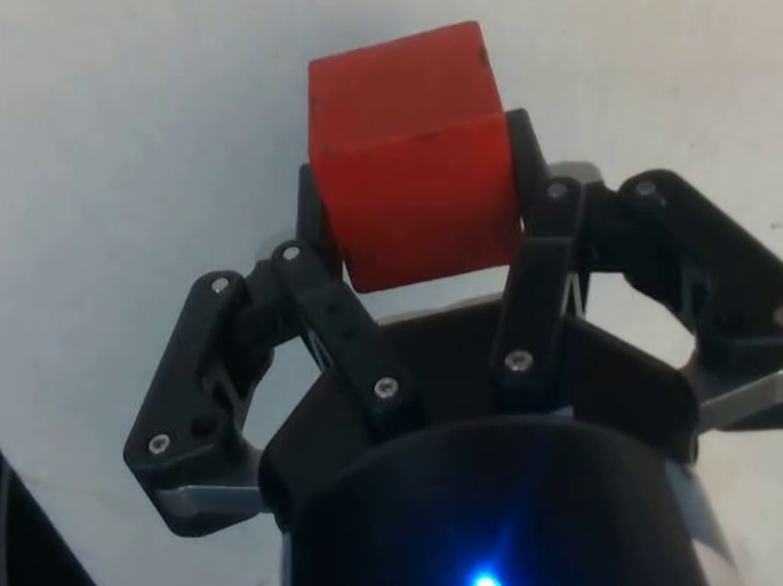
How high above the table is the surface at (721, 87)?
It's 0.0 cm up.
